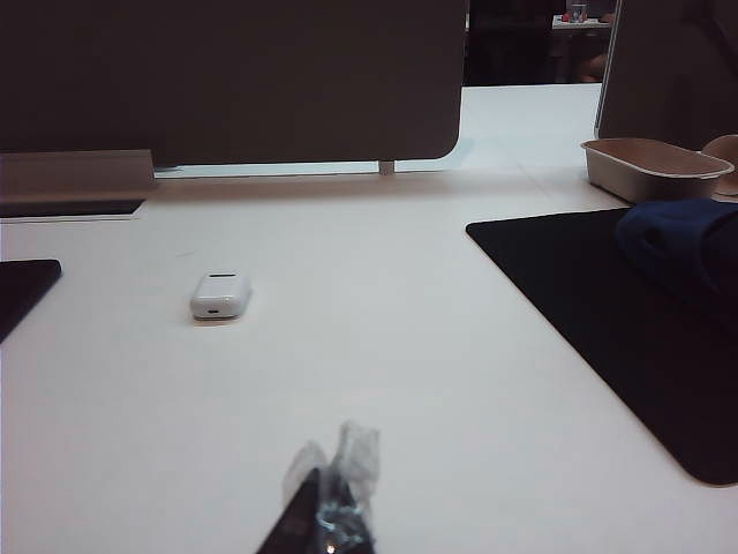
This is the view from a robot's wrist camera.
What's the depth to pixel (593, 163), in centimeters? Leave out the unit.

69.4

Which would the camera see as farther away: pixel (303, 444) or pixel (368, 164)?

pixel (368, 164)

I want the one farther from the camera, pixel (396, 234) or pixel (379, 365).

pixel (396, 234)

